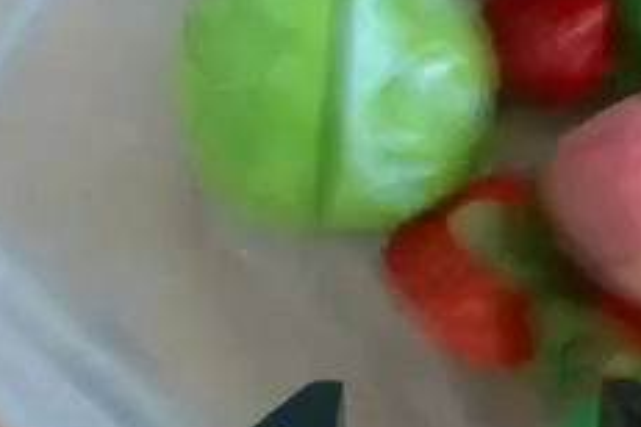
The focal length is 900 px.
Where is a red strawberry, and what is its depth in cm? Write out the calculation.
Location: (550, 9)
Opposite edges: (492, 40), (614, 40)
Apparent size = 614 - 492 = 122 px
Real size ≈ 2.0 cm
Distance from the camera = focal length × real size / apparent size = 900 × 2.0 / 122 = 14.8 cm
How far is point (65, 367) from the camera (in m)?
0.18
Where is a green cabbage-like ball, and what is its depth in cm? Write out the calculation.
Location: (339, 70)
Opposite edges: (184, 83), (492, 83)
Apparent size = 492 - 184 = 308 px
Real size ≈ 4.7 cm
Distance from the camera = focal length × real size / apparent size = 900 × 4.7 / 308 = 13.7 cm
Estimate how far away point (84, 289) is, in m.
0.18
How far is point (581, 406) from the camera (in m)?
0.14
